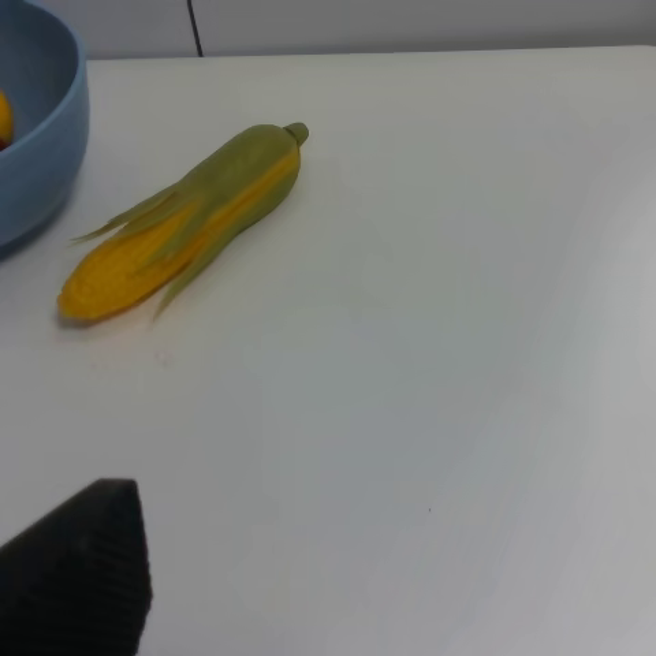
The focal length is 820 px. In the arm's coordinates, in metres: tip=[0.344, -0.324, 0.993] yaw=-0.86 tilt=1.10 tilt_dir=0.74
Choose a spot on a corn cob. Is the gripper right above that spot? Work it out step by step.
Corn cob: at (178, 231)
Going straight down, the gripper lands: below the image
Error right in the image ≈ -0.166 m
Error up in the image ≈ 0.304 m
Image right, in the arm's axes = (cos(yaw), sin(yaw)) = (cos(-0.86), sin(-0.86)) = (0.652, -0.758)
Image up, in the arm's axes = (-sin(yaw), cos(yaw)) = (0.758, 0.652)
Move = error right · image right + error up · image up = -0.166 · (0.652, -0.758) + 0.304 · (0.758, 0.652) = (0.122, 0.324) m
New position = tip + move = (0.344, -0.324) + (0.122, 0.324) = (0.466, 0.000) m
Length of the move = √(0.122² + 0.324²) = 0.346 m
Lined up (within 0.02 m)? 0.346 ≥ 0.02, so no
